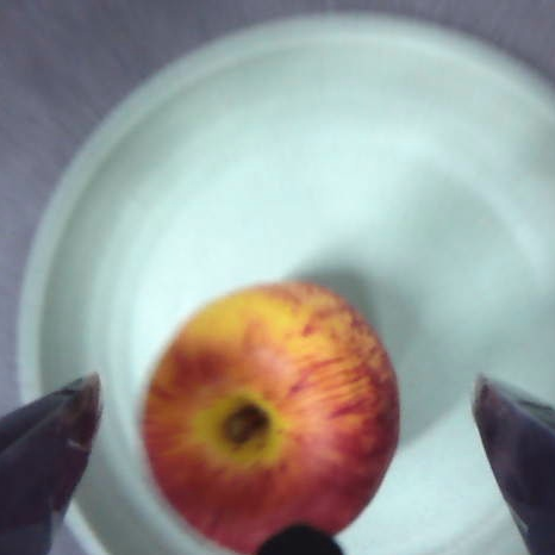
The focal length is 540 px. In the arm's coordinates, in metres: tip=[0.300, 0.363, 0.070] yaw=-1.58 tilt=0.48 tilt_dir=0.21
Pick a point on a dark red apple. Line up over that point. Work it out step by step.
Dark red apple: at (272, 411)
Where the gripper would land: (291, 388)
Offset right in the image ≈ -0.003 m
Offset up in the image ≈ -0.004 m
Image right, in the arm's axes = (cos(yaw), sin(yaw)) = (cos(-1.58), sin(-1.58)) = (-0.009, -1.000)
Image up, in the arm's axes = (-sin(yaw), cos(yaw)) = (1.000, -0.009)
Move = offset right · image right + offset up · image up = -0.003 · (-0.009, -1.000) + (-0.004) · (1.000, -0.009) = (-0.004, 0.003) m
New position = tip + move = (0.300, 0.363) + (-0.004, 0.003) = (0.296, 0.366) m
Length of the move = √((-0.004)² + 0.003²) = 0.005 m
Already lined up (within 0.02 m)? 0.005 < 0.02, so yes
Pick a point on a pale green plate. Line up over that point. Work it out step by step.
Pale green plate: at (474, 213)
Where the gripper would land: (291, 388)
Offset right in the image ≈ 0.056 m
Offset up in the image ≈ 0.055 m
Image right, in the arm's axes = (cos(yaw), sin(yaw)) = (cos(-1.58), sin(-1.58)) = (-0.009, -1.000)
Image up, in the arm's axes = (-sin(yaw), cos(yaw)) = (1.000, -0.009)
Move = offset right · image right + offset up · image up = 0.056 · (-0.009, -1.000) + 0.055 · (1.000, -0.009) = (0.054, -0.056) m
New position = tip + move = (0.300, 0.363) + (0.054, -0.056) = (0.354, 0.307) m
Length of the move = √(0.054² + (-0.056)²) = 0.078 m
Already lined up (within 0.02 m)? 0.078 ≥ 0.02, so no
